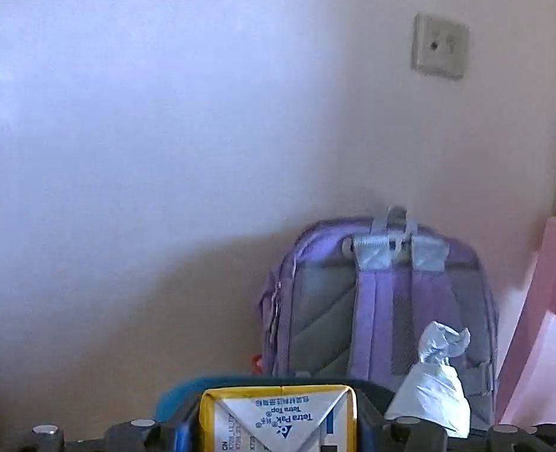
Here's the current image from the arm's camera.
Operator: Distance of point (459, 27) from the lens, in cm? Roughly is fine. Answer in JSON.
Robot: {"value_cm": 56}
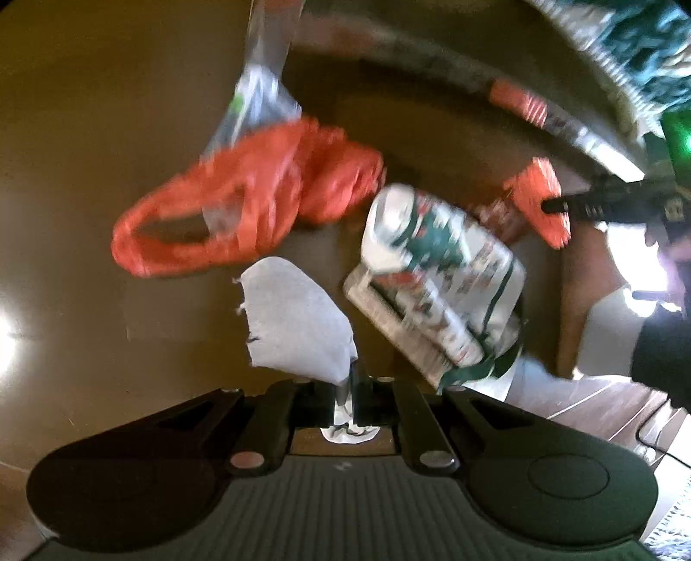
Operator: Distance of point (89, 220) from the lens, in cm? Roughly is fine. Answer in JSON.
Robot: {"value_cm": 19}
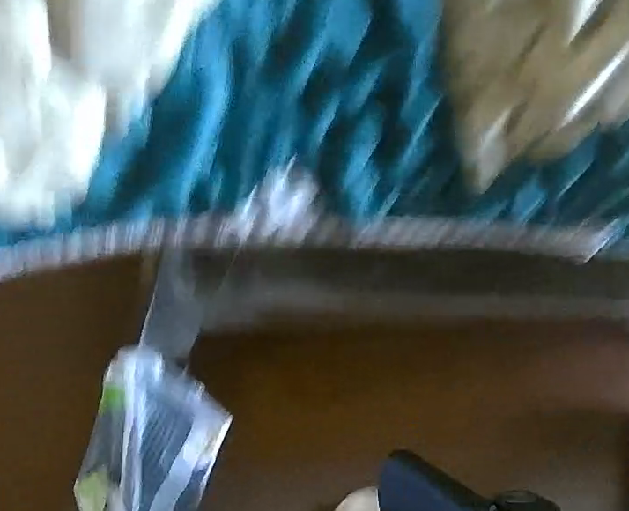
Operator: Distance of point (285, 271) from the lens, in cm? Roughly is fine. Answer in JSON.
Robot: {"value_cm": 30}
